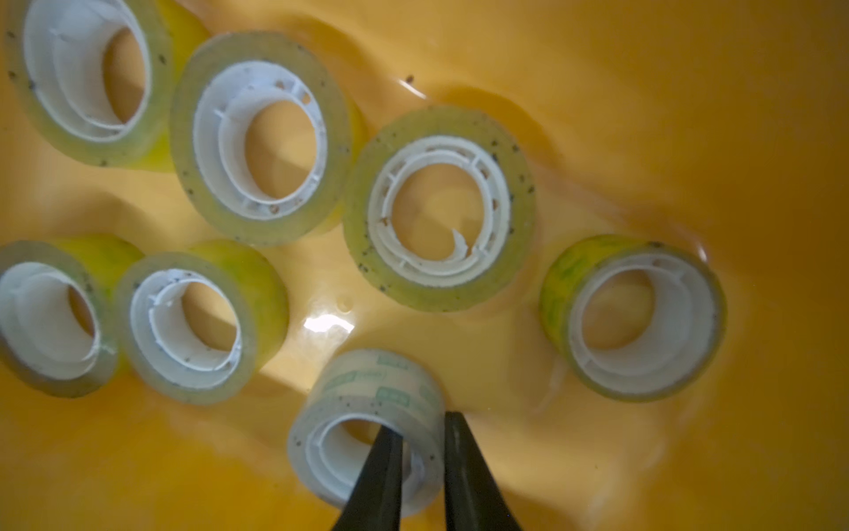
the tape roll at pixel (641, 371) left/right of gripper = right
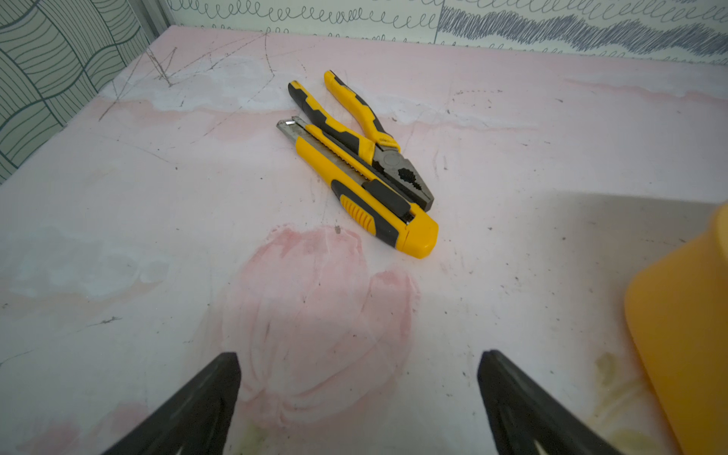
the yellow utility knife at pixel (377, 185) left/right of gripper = right
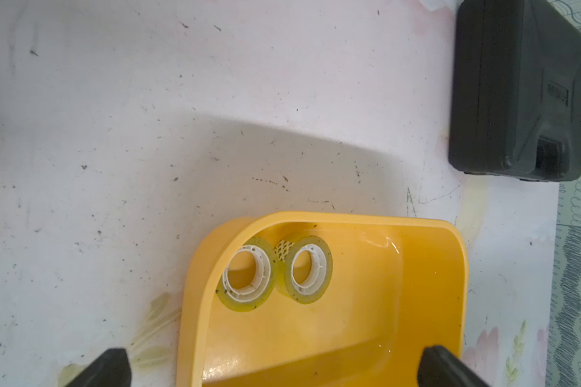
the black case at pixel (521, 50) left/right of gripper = right
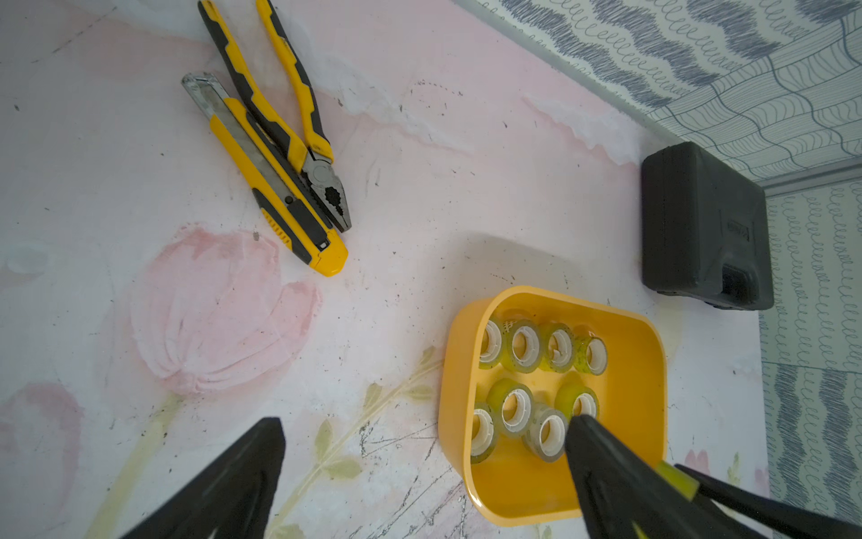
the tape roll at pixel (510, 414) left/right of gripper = right
